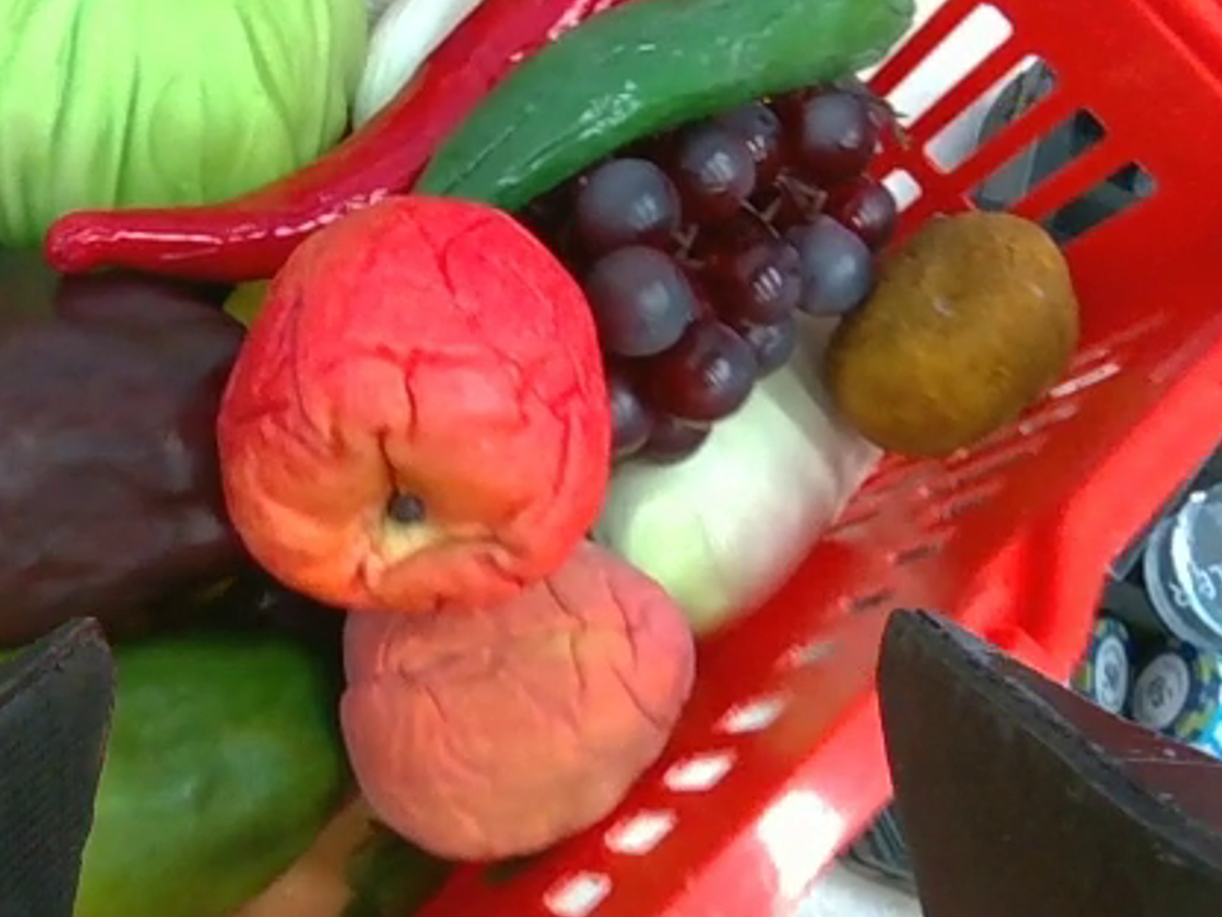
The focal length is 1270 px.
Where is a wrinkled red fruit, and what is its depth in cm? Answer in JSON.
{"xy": [415, 412], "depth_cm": 18.4}
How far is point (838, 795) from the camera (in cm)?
19.6
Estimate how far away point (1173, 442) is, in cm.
22.1
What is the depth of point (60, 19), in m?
0.231
